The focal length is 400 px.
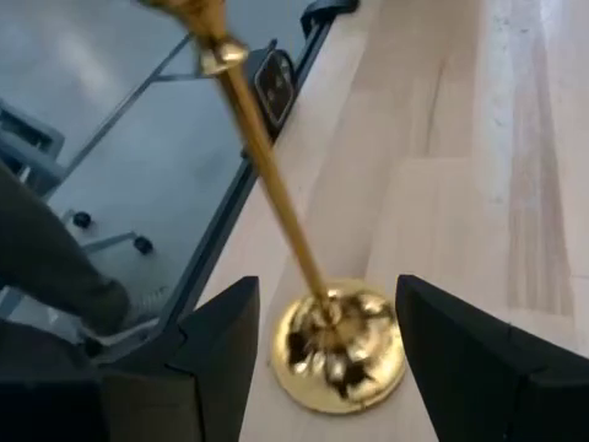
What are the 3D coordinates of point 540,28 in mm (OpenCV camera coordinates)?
(198, -154, 319)

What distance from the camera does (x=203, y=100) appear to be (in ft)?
6.790

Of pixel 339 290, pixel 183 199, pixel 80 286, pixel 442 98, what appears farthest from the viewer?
pixel 183 199

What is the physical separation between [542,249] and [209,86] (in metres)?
2.162

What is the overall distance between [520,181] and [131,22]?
362.3cm

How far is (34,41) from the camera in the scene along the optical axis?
3456 millimetres

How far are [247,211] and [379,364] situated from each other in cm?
13.5

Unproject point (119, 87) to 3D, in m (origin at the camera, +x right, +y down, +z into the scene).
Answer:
(-1.079, -0.822, 2.425)

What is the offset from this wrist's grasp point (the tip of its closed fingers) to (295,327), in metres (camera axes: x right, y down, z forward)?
(-0.009, 0.034, 0.090)

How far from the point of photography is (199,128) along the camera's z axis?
1.905 meters

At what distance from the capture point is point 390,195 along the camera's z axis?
246 mm

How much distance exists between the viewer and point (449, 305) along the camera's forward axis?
0.275 feet

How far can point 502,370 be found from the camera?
0.200 ft

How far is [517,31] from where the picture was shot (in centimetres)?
32.5

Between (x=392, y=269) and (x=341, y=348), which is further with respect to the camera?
(x=392, y=269)

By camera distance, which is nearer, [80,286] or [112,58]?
[80,286]

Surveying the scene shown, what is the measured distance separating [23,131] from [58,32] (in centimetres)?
307.9

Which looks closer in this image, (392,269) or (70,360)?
(392,269)

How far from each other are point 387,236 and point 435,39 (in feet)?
0.716

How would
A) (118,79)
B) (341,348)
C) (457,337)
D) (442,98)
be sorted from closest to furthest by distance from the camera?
(457,337) → (341,348) → (442,98) → (118,79)

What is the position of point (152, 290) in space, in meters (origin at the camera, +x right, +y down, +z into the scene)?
(-0.479, 0.234, 1.328)

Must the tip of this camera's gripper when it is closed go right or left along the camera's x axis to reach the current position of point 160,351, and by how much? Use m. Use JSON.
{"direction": "left", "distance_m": 0.031}

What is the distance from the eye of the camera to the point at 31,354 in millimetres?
920

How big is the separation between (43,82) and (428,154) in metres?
3.302

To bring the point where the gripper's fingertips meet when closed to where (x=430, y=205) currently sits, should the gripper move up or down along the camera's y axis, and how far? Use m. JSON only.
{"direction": "up", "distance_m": 0.028}

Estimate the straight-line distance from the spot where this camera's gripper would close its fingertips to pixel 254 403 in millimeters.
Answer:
105

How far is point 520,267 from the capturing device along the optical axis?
7.70 inches
